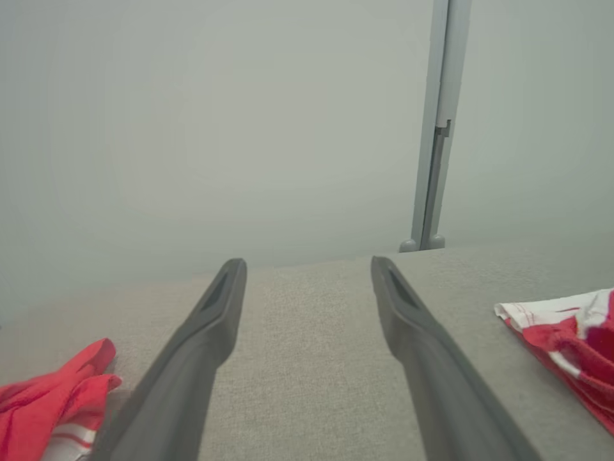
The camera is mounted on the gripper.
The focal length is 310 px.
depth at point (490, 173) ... 700 millimeters
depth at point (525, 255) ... 401 millimeters
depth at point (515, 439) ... 49 millimeters
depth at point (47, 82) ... 507 millimeters
